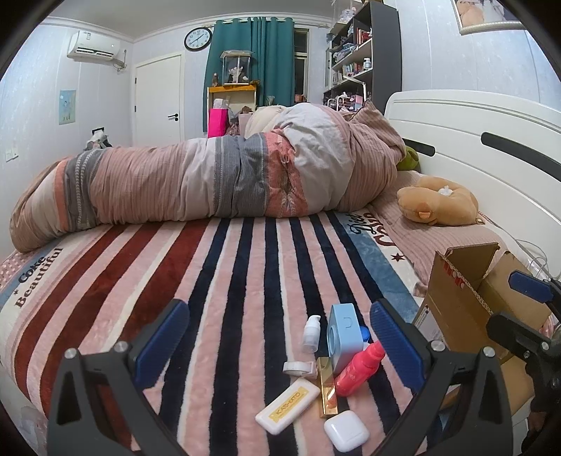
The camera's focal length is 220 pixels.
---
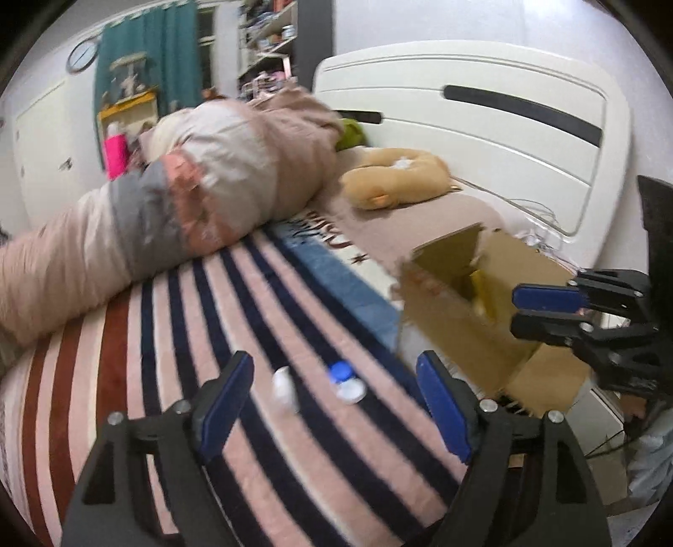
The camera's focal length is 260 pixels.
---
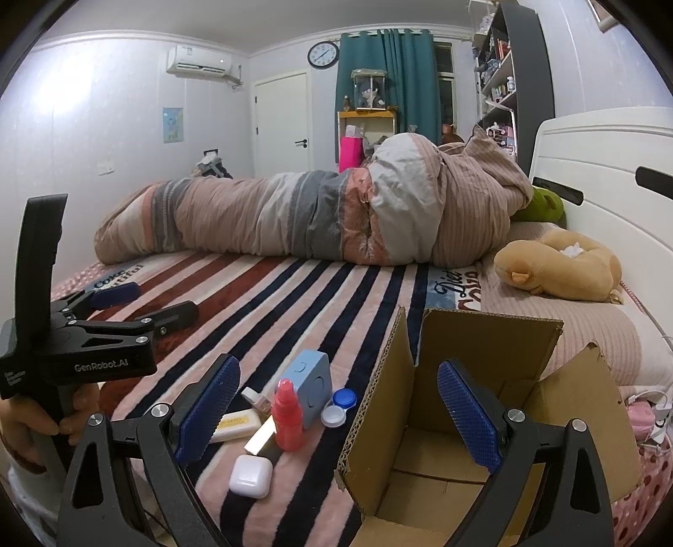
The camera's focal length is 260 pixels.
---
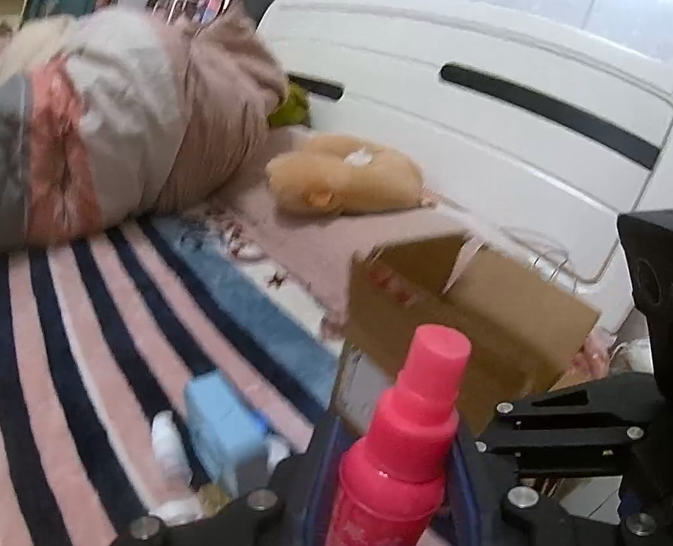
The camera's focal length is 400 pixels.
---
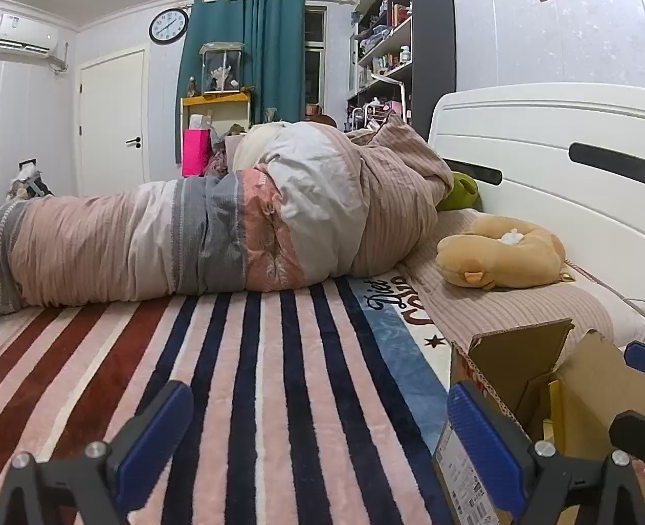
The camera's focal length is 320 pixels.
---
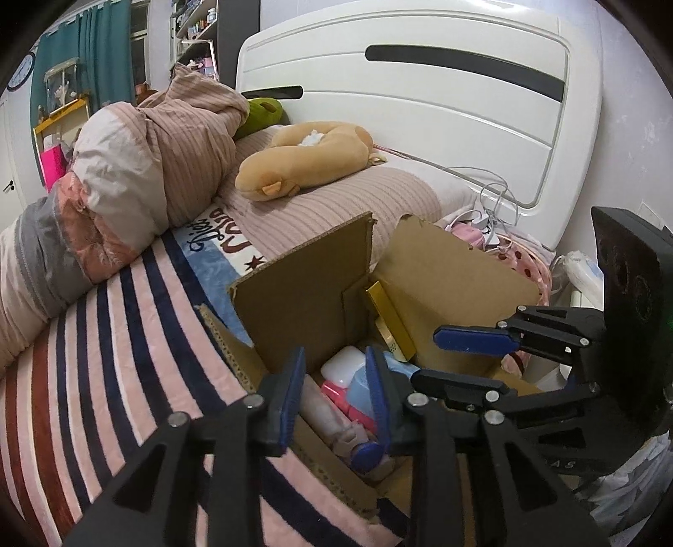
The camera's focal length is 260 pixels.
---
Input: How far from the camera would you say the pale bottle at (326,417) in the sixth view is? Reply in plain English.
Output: Its depth is about 23.4 cm.
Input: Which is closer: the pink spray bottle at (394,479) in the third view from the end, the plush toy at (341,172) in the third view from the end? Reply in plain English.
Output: The pink spray bottle, it seems.
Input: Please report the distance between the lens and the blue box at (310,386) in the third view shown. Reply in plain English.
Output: It's about 27.5 cm away.
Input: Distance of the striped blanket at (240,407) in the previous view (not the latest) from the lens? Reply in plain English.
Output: It's roughly 36.5 cm from the lens.
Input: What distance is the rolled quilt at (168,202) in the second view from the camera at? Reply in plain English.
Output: 44.8 cm from the camera.
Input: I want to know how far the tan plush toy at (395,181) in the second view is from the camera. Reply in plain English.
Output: 53.0 cm.
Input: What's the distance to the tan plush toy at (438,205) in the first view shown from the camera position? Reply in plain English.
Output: Roughly 45.5 cm from the viewpoint.
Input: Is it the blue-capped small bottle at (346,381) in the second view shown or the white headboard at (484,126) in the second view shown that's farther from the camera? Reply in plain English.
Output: The white headboard is further.
